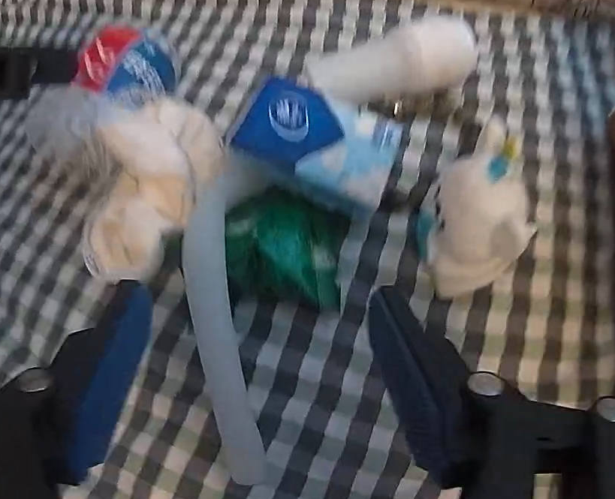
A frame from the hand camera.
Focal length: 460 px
3D distance between the point at [157, 443] and the point at [137, 308] (millimeters): 105
3D distance between the point at [363, 181] and the point at [282, 95] (millimeters): 56
3D distance between the point at [451, 439] and the point at [265, 419] (millimeters): 126
distant one of the point at [589, 58], the point at [451, 439]: point at [589, 58]
